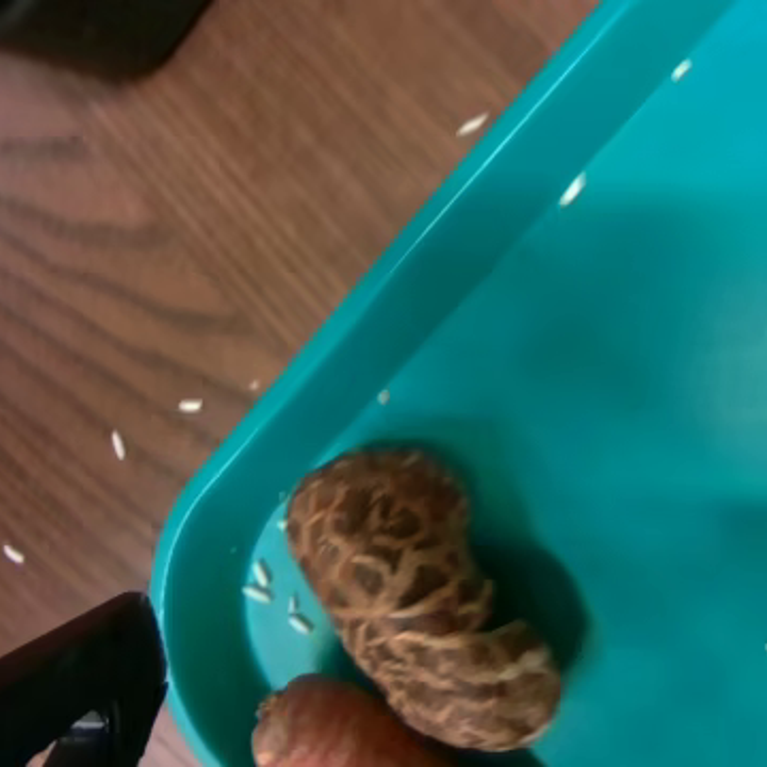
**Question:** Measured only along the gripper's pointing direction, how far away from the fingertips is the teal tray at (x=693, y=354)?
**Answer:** 61 mm

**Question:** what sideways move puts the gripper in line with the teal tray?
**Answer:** Right 43 mm

